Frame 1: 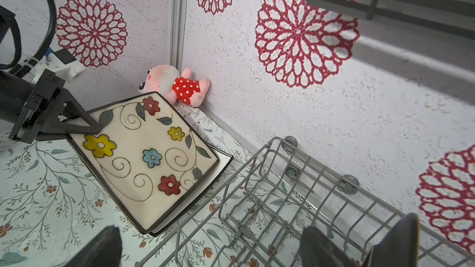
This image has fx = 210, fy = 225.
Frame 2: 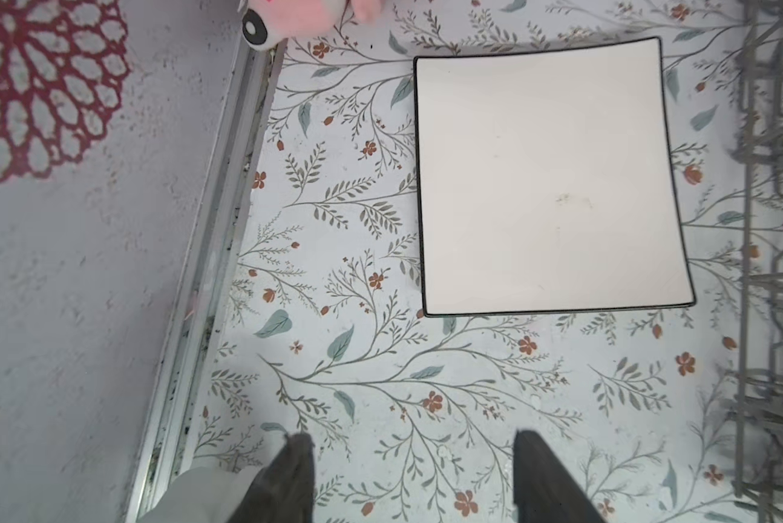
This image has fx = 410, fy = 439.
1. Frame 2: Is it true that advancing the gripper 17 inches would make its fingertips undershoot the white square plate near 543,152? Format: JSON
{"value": false}
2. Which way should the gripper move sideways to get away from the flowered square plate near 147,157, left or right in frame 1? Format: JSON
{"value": "right"}
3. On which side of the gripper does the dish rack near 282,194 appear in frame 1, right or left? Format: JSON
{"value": "right"}
